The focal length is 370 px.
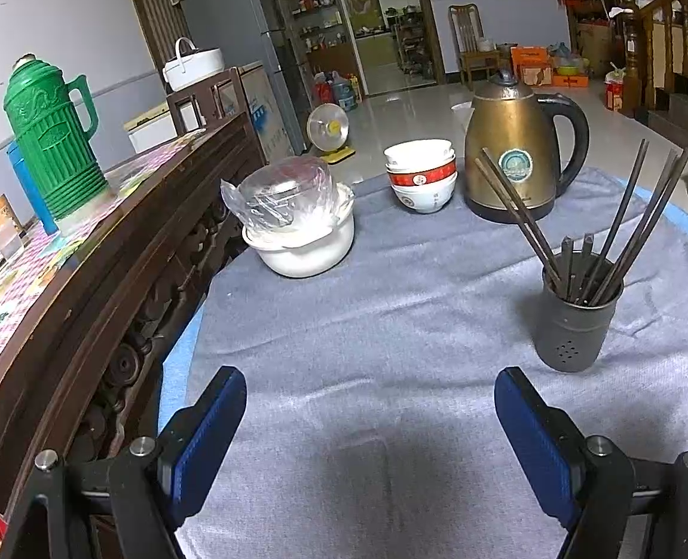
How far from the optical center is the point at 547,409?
0.276ft

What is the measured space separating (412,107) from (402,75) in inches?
56.66

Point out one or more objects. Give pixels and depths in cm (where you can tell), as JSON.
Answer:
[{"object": "holder", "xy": [578, 324], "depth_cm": 27.6}, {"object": "brass-coloured electric kettle", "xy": [518, 156], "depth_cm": 46.9}, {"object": "dark wooden sideboard", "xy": [88, 294], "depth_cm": 38.5}, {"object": "plastic-wrapped glass lid", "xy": [303, 222]}, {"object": "red band", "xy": [421, 174]}, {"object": "green thermos", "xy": [55, 139]}]

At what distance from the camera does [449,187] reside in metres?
0.58

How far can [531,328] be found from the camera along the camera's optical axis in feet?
1.25

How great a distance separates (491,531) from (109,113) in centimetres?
222.9

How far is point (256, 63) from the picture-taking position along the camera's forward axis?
2.14 meters

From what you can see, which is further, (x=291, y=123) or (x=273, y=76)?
(x=291, y=123)

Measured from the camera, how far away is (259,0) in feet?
7.05

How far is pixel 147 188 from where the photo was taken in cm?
54.3

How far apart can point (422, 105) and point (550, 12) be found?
2403mm

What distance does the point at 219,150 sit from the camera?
0.76 meters

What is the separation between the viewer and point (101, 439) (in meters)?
0.36

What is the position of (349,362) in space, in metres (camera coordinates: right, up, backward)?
(0.006, -0.097, -0.423)

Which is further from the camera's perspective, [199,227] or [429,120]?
[429,120]

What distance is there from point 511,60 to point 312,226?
423.0cm

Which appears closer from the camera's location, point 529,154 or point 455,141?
point 529,154

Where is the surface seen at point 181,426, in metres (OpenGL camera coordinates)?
(-0.042, -0.038, -0.082)
